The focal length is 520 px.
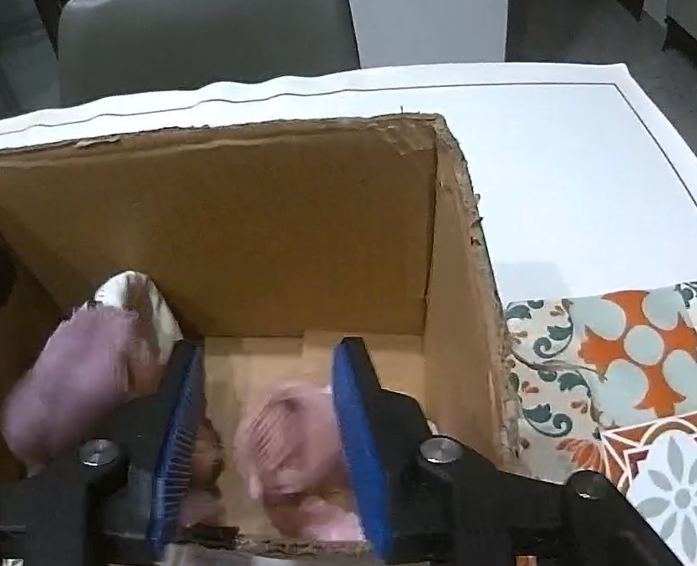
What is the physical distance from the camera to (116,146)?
0.19m

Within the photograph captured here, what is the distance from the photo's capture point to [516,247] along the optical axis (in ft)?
1.10

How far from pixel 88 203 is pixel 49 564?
0.20 meters

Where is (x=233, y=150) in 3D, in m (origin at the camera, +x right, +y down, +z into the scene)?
(-0.044, -0.051, 0.190)

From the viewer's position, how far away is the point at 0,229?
0.23 metres

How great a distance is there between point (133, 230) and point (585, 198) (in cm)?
31.5

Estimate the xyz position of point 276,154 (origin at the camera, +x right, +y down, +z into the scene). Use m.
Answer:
(-0.027, -0.049, 0.191)

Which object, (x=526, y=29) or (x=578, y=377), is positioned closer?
(x=578, y=377)

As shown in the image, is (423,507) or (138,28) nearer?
(423,507)

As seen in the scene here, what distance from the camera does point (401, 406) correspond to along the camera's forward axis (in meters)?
0.10

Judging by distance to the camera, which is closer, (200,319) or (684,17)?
(200,319)

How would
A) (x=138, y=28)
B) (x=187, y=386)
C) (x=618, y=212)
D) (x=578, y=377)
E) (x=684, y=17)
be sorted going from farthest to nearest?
(x=684, y=17) > (x=138, y=28) > (x=618, y=212) > (x=578, y=377) > (x=187, y=386)

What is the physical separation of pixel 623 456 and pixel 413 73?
1.298 ft

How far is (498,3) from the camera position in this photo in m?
1.18

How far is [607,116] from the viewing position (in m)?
0.42

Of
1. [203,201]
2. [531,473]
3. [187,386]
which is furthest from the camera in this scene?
[531,473]

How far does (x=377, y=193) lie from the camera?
0.677ft

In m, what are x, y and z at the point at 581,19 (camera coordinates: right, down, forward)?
(1.214, -1.239, 2.138)

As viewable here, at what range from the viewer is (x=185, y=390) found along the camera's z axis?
100 millimetres

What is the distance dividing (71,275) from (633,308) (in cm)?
34.0

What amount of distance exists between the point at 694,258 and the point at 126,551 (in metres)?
0.39

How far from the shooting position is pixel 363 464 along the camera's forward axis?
92 mm

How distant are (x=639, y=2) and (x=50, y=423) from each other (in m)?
2.93
